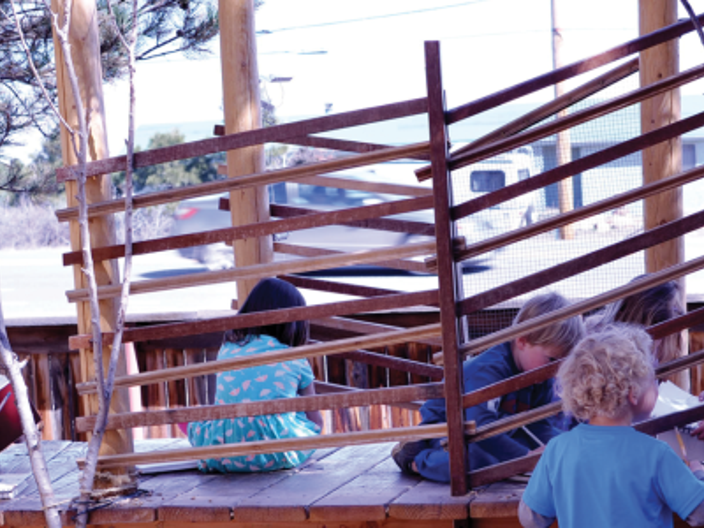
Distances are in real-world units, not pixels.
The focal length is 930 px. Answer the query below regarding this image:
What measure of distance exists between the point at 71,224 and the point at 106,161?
0.93 feet

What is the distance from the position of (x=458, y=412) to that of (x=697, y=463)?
722 millimetres

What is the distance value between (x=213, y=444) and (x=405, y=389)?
0.82 m

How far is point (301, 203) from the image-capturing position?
43.6 feet

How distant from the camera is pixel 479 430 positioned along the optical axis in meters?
2.63

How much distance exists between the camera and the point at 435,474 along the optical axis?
2782 millimetres

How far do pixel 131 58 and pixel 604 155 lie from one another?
1.30 m

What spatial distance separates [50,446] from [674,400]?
7.94 feet

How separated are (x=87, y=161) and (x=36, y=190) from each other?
3202 mm

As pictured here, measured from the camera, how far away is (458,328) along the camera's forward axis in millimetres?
2631

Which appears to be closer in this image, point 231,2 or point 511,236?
point 511,236

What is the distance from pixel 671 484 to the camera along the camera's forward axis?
6.81 feet

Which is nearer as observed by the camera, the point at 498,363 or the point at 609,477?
the point at 609,477

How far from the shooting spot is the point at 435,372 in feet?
12.5

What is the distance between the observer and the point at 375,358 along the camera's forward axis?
12.7ft

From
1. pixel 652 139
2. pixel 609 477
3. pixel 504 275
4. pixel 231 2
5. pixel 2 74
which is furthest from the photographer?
pixel 2 74

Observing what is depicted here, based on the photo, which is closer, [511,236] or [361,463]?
[511,236]

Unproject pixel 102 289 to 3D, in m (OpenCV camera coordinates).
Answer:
(-0.76, 0.08, 2.84)

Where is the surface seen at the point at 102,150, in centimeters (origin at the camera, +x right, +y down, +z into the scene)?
(-80, -36, 298)

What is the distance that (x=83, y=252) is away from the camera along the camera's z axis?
2784mm

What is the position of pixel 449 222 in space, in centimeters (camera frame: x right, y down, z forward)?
(27, -11, 256)

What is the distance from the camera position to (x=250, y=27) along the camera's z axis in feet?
12.7

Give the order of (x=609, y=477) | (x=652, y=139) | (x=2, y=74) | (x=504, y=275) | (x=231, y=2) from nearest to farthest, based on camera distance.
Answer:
(x=609, y=477) < (x=652, y=139) < (x=504, y=275) < (x=231, y=2) < (x=2, y=74)
